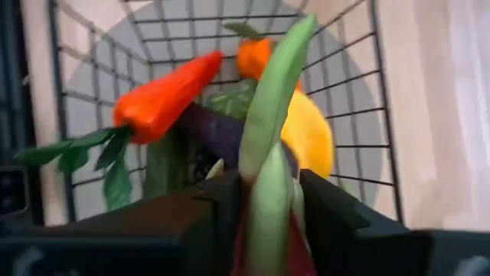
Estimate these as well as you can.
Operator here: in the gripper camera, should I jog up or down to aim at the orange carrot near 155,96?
Up.
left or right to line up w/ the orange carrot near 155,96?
Left.
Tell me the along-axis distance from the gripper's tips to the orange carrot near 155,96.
8.3 cm.
